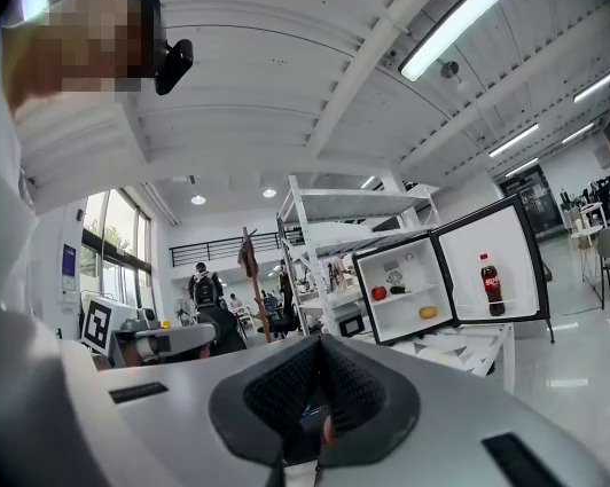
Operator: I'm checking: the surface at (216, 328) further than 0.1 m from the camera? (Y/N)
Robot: Y.
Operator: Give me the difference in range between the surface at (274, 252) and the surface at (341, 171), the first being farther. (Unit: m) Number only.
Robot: 4.08
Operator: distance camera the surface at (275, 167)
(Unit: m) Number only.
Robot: 2.00
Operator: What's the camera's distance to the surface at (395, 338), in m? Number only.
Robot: 0.68
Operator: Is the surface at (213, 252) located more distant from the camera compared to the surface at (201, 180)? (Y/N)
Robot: Y.
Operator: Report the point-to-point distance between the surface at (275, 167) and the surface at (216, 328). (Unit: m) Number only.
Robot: 2.09
